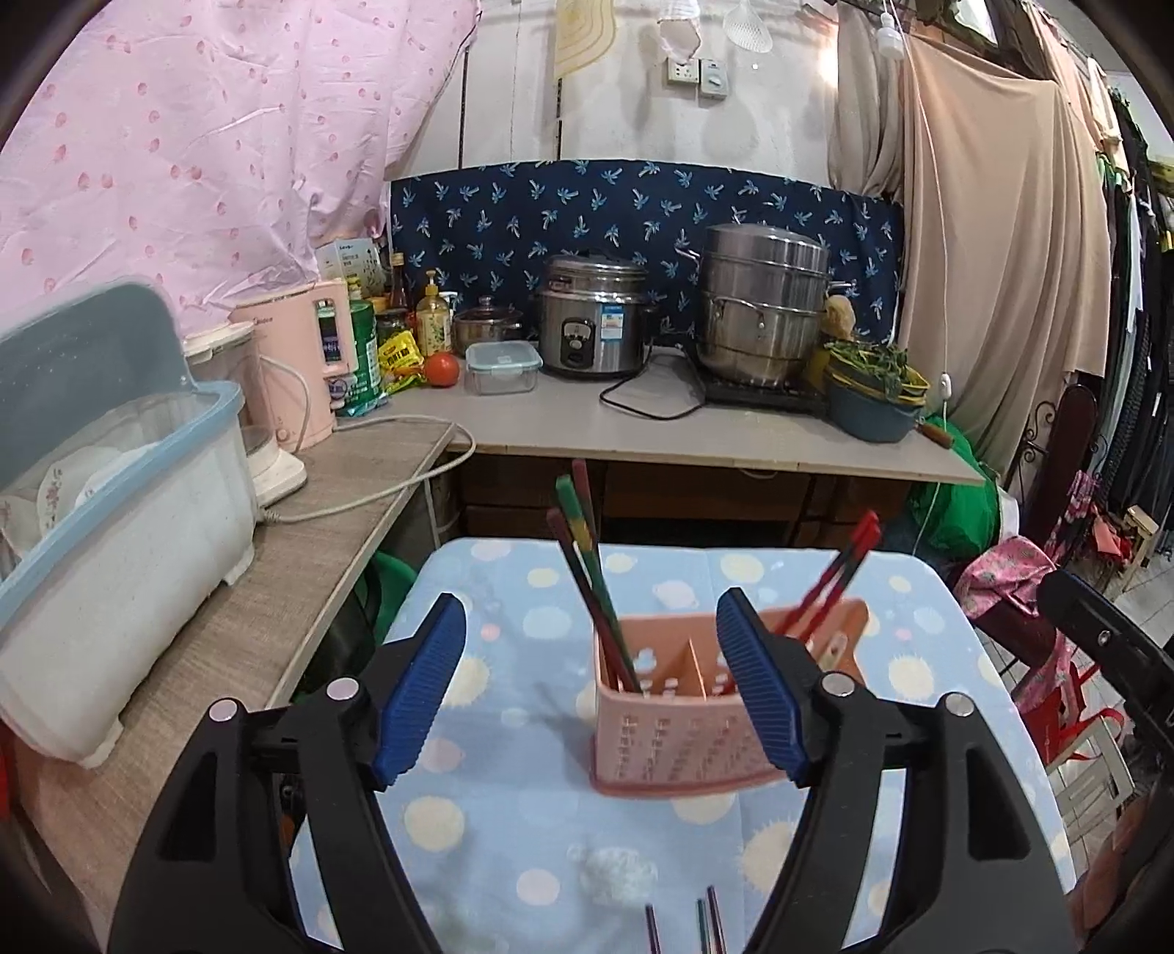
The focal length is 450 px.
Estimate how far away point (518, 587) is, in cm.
48.3
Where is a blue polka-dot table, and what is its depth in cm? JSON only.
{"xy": [513, 808], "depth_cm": 26.5}
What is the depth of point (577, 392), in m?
0.907
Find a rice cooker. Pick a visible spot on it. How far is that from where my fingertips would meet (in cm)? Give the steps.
Where the fingertips would meet: pixel (587, 593), depth: about 13.1 cm
Rice cooker: pixel (594, 316), depth: about 88.5 cm
Ahead = object depth - fingertip depth = 88.5 - 13.1 = 75.4 cm
Right of the fingertips: about 1.3 cm
Down from the fingertips: about -36.0 cm
Distance = sqrt(ahead^2 + right^2 + down^2) = sqrt(75.4^2 + 1.3^2 + (-36.0)^2) = 83.6 cm
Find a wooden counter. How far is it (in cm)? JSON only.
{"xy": [293, 558], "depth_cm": 39.6}
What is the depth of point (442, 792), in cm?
26.9
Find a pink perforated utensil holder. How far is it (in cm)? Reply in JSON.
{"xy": [682, 712], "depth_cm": 21.6}
